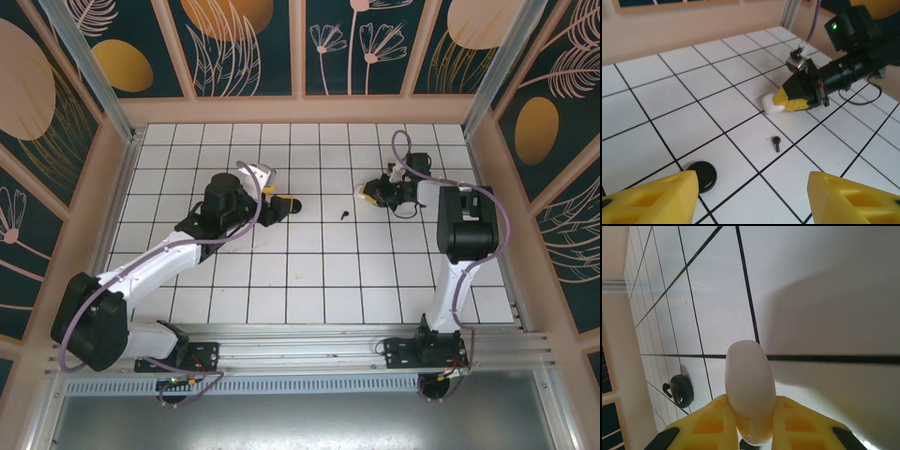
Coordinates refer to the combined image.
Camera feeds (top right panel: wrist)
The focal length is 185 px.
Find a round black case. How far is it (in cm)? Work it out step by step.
Location: (701, 175)
Edge pixels: (696, 161), (711, 189)
Size in the image = sqrt((711 - 696)^2 + (189 - 161)^2) = 32 px
Real size ≈ 4.8 cm
Depth = focal length * real size / size in the image = 185 * 4.8 / 32 = 27.8 cm
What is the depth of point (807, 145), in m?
0.376
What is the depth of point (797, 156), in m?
0.354
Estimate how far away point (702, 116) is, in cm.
37.3
